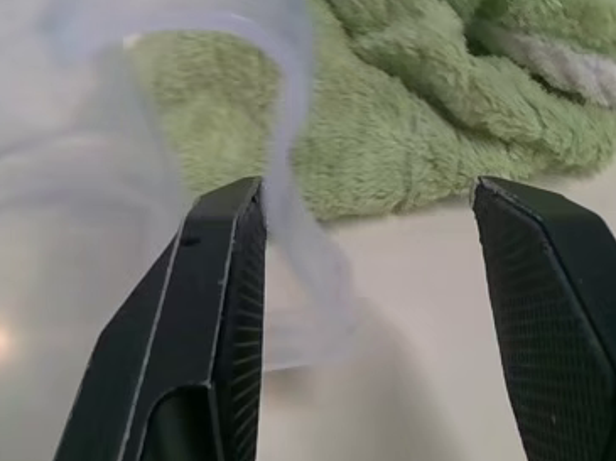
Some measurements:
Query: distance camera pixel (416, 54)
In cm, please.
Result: 15.1 cm.
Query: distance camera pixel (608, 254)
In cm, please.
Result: 7.3 cm.
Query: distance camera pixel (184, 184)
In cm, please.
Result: 16.8 cm.
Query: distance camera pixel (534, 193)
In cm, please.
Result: 9.1 cm.
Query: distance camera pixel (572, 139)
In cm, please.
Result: 15.2 cm.
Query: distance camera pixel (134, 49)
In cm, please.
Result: 18.2 cm.
